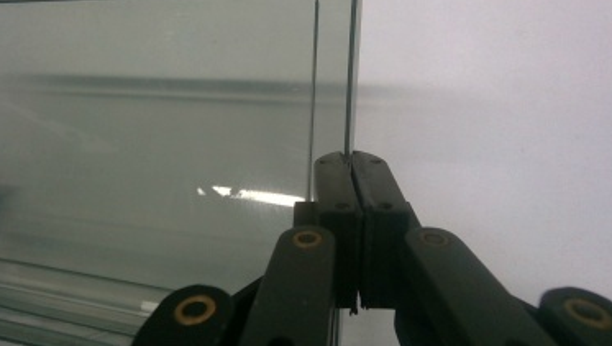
<question>What is the depth value of point (202, 115)? No need to be exact.</question>
<answer>0.18 m.</answer>
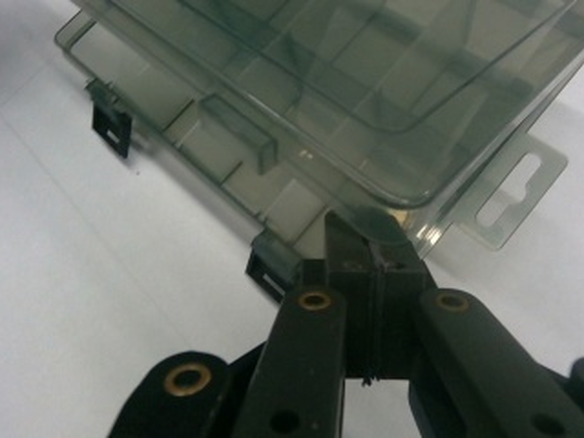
<question>What is the depth value of point (86, 336)? No need to be exact.</question>
<answer>0.20 m.</answer>
